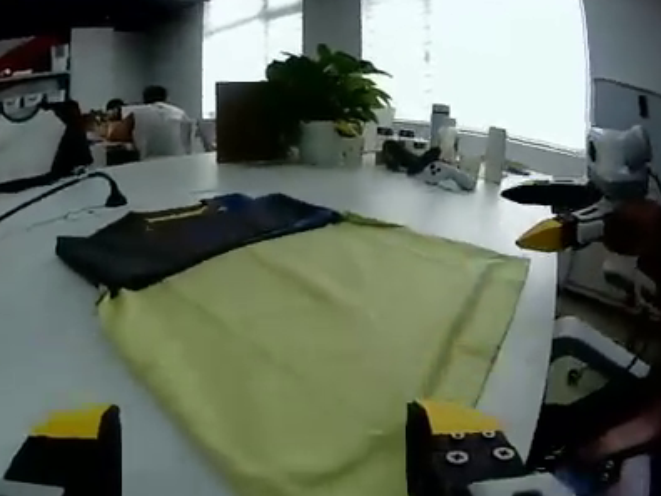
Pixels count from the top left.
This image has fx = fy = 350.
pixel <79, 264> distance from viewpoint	11 inches
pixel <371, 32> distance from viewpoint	96 inches
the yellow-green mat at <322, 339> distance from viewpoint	8 inches
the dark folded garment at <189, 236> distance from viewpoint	14 inches
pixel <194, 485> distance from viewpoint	4 inches
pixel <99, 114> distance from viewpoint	97 inches
